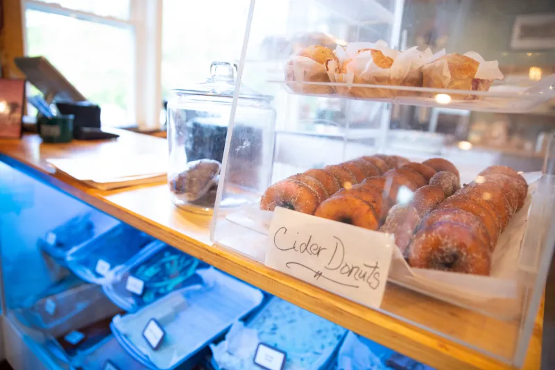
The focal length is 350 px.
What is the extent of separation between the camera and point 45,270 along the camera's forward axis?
5.08 ft

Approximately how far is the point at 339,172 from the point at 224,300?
0.63m

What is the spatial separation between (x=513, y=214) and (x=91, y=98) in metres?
3.89

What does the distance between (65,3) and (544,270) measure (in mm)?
3943

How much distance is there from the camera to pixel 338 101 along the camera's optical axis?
99 cm

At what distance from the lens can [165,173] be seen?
3.46ft

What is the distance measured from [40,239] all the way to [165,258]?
0.66 meters

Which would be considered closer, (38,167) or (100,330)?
(38,167)

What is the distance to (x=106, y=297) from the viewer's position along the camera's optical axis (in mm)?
1359

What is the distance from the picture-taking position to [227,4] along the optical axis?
3666 mm

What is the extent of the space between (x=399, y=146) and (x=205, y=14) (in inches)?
134

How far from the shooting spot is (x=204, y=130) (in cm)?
85

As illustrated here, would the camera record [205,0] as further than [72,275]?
Yes

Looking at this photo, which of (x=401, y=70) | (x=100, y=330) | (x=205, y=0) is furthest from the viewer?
(x=205, y=0)

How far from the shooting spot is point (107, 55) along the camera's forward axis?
3643mm

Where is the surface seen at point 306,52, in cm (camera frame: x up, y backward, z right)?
(25, -66, 6)

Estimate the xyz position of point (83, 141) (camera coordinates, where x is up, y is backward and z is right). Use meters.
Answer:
(0.21, -1.68, -0.92)

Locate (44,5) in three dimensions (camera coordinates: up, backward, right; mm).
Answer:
(1518, -2994, -1980)

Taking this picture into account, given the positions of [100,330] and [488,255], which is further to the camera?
[100,330]

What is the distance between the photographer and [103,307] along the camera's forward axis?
1382 mm

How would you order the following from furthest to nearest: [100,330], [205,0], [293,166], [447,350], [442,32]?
[205,0]
[100,330]
[293,166]
[442,32]
[447,350]

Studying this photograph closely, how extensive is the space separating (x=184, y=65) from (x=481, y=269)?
4041 millimetres

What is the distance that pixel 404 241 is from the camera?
483 mm
